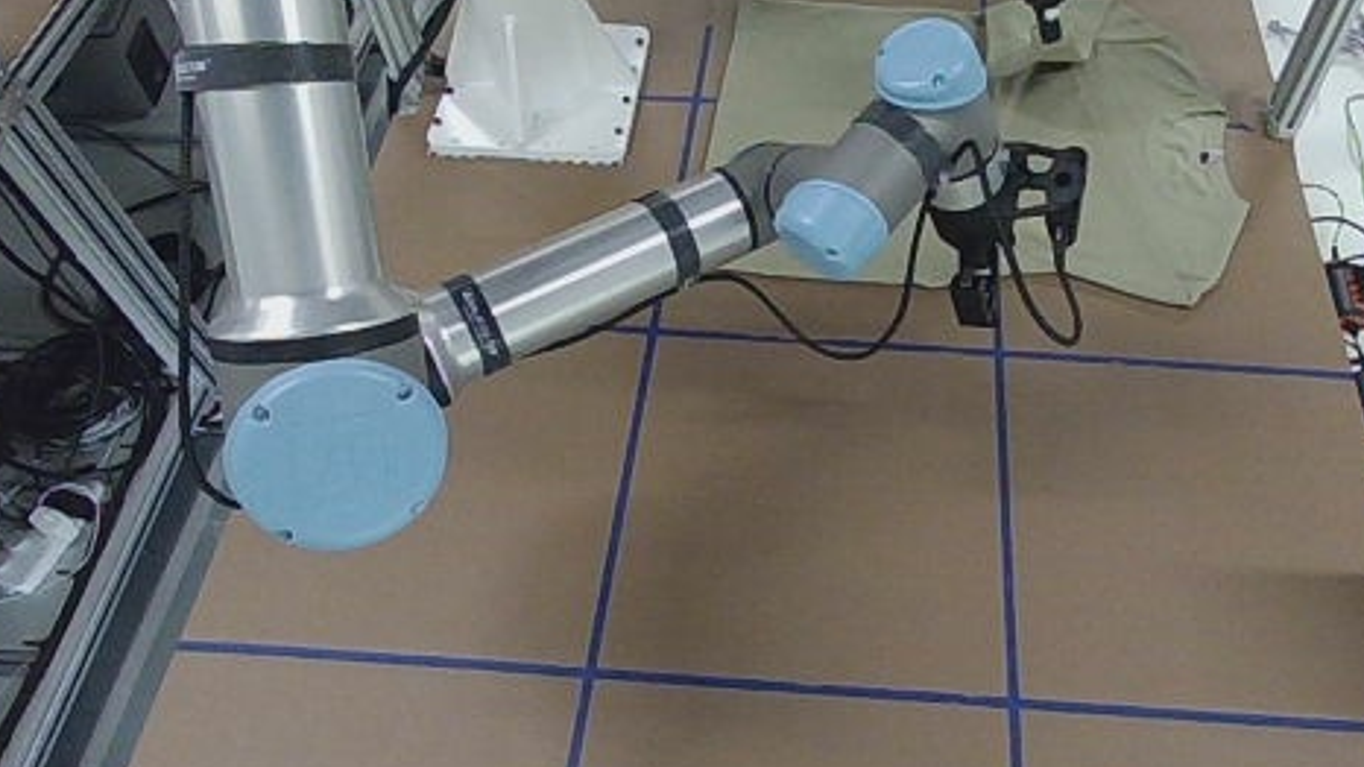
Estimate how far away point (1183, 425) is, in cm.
118.4
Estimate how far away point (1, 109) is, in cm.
153.7
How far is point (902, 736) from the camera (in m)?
0.989
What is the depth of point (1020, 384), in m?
1.218
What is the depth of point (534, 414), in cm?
118.7
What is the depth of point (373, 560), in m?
1.087
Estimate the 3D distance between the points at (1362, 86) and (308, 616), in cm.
162.4
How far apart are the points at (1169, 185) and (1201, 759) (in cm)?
72.2
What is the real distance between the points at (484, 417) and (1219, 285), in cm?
87.0
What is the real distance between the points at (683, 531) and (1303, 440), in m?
0.677
